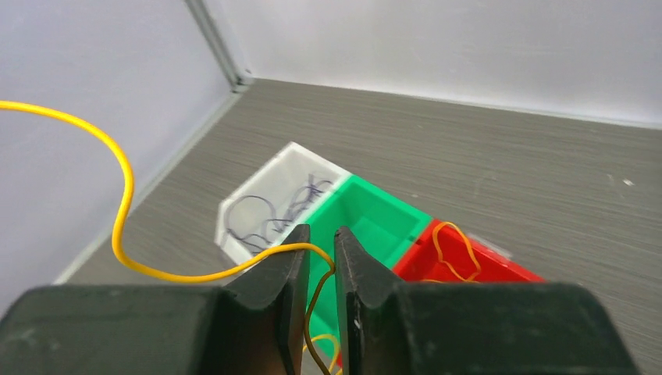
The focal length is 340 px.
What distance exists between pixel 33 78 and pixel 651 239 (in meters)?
0.87

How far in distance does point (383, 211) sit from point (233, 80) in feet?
1.99

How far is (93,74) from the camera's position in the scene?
0.59m

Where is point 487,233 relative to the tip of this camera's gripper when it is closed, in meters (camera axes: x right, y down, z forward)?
(0.207, 0.036, 0.277)

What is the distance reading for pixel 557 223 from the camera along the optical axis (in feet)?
1.35

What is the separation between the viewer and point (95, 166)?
637mm

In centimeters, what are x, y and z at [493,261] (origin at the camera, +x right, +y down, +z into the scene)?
(16.2, 6.7, 32.5)

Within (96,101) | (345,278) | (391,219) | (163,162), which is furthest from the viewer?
(163,162)

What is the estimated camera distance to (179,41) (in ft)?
2.34

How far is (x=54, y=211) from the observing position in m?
0.60

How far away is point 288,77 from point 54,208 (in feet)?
1.73

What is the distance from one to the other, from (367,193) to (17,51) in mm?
560

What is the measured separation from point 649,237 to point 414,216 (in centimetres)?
26.7

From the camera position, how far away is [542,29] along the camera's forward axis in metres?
0.46

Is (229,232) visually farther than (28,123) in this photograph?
No

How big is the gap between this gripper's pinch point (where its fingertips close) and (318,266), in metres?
0.31

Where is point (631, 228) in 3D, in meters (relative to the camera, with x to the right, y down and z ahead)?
(0.353, 0.043, 0.387)

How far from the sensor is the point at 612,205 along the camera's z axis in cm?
40.9

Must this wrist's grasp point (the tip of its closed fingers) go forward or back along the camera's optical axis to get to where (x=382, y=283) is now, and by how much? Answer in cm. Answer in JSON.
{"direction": "back", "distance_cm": 6.6}

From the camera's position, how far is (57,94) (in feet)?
1.82

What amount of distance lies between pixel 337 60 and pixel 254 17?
19.5cm

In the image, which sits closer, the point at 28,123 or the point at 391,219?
the point at 391,219

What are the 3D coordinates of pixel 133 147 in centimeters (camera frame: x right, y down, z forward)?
(-39.8, -9.1, 68.9)

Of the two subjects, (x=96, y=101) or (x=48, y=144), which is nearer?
(x=48, y=144)

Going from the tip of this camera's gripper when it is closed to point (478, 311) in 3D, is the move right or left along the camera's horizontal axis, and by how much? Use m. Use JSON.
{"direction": "right", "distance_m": 0.018}

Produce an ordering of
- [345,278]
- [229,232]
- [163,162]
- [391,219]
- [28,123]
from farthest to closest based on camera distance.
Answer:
1. [163,162]
2. [28,123]
3. [229,232]
4. [391,219]
5. [345,278]

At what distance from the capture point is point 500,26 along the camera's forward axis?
479 millimetres
